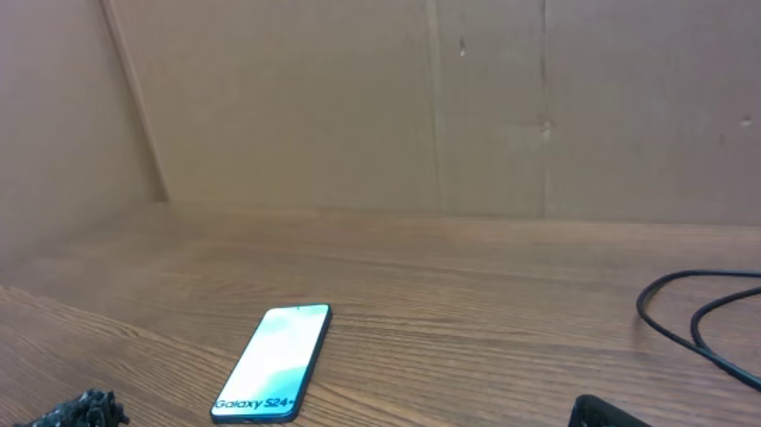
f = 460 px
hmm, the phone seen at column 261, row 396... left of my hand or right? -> Left
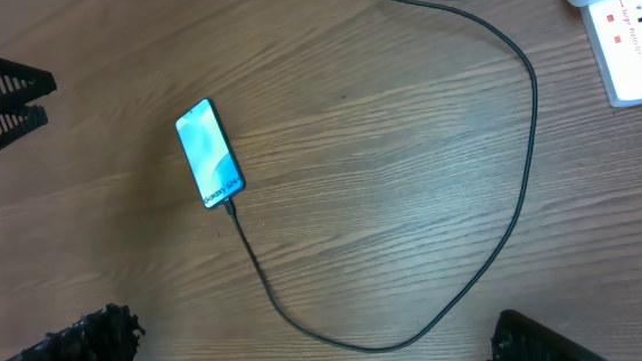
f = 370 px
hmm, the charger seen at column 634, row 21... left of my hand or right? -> Right
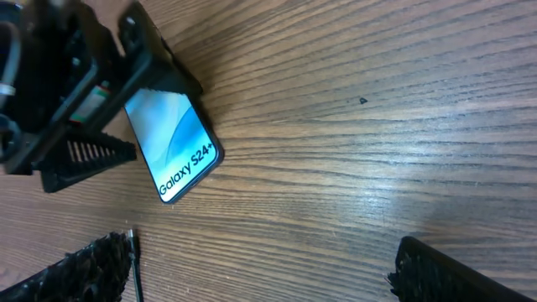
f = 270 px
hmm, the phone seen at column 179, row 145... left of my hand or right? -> Left
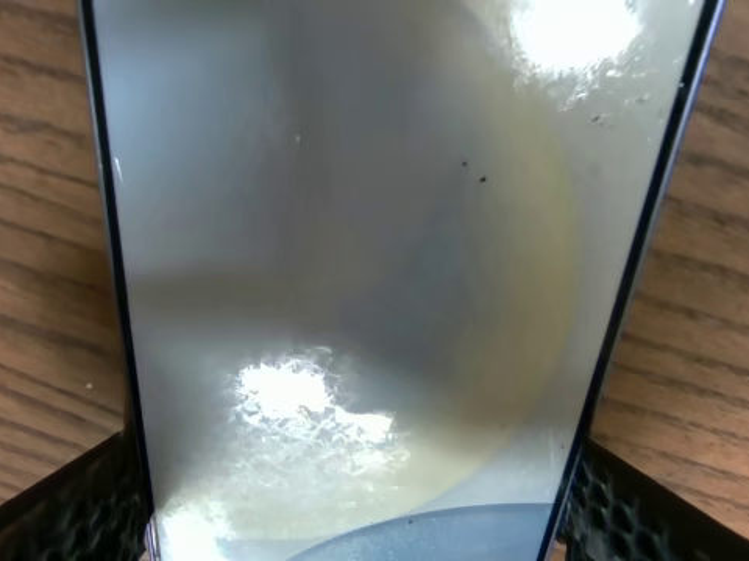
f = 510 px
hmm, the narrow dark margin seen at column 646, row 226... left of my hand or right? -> Right
